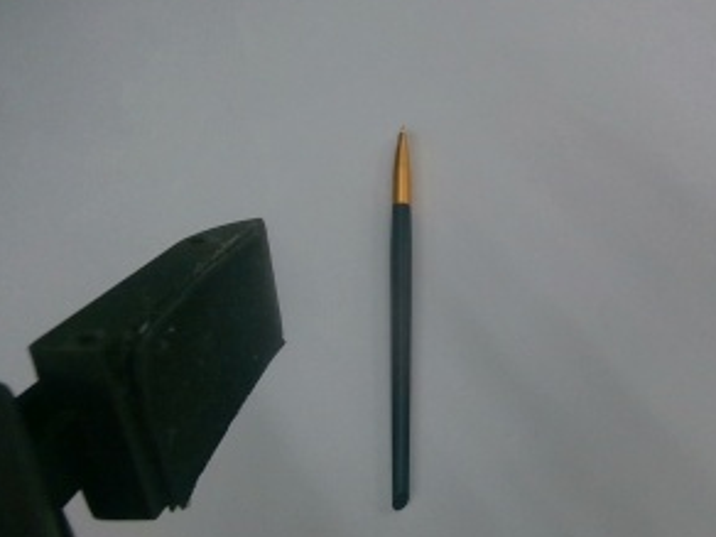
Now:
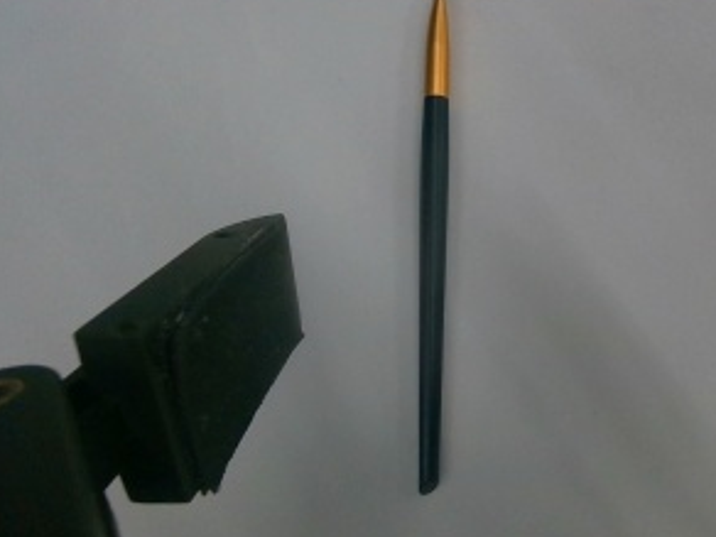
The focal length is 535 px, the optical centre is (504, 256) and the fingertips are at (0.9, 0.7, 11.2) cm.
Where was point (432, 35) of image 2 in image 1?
[397, 163]
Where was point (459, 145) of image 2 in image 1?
[420, 238]
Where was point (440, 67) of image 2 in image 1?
[404, 184]
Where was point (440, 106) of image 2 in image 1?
[404, 210]
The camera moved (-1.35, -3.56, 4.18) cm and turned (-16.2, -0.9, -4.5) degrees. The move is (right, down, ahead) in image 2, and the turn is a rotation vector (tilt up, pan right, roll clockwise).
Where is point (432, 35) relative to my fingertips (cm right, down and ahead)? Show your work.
Same point in image 1: (397, 163)
Lens distortion: small
Corrected for the turn = (397, 163) rotated by (16.2, 0.9, 4.5) degrees = (410, -14)
Parallax in y = -14 − 35 = -49 px
Pixels from centre = -14 − 256 = -270 px
Depth = (focal length × move down − pixels from centre × move ahead) ÷ parallax = (535 × (-3.56) − (-270) × 4.18) ÷ (-49) = (-1904.6 − (-1128.6)) ÷ (-49) = -776 ÷ (-49) = 15.8 cm
Right of the camera = (x − centre x) × depth ÷ focal length = (432 − 504) × 15.8 ÷ 535 = -2.1 cm
Down from the camera = (y − centre y) × depth ÷ focal length = (35 − 256) × 15.8 ÷ 535 = -6.5 cm
From the fingertips = (right, down, depth) − fingertips = (-2.1, -6.5, 15.8) − (0.9, 0.7, 11.2) = (-3.0, -7.2, 4.6) cm
Would the fingertips close on that exact spot? no
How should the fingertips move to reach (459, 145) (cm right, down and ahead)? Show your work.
Same point in image 1: (420, 238)
Lens distortion: small
Corrected for the turn = (420, 238) rotated by (16.2, 0.9, 4.5) degrees = (432, 75)
Parallax in y = 75 − 145 = -70 px
Pixels from centre = 75 − 256 = -181 px
Depth = (focal length × move down − pixels from centre × move ahead) ÷ parallax = (535 × (-3.56) − (-181) × 4.18) ÷ (-70) = (-1904.6 − (-756.58)) ÷ (-70) = -1148.02 ÷ (-70) = 16.4 cm
Right of the camera = (x − centre x) × depth ÷ focal length = (459 − 504) × 16.4 ÷ 535 = -1.4 cm
Down from the camera = (y − centre y) × depth ÷ focal length = (145 − 256) × 16.4 ÷ 535 = -3.4 cm
From the fingertips = (right, down, depth) − fingertips = (-1.4, -3.4, 16.4) − (0.9, 0.7, 11.2) = (-2.3, -4.1, 5.2) cm
Would the fingertips close on that exact spot? no
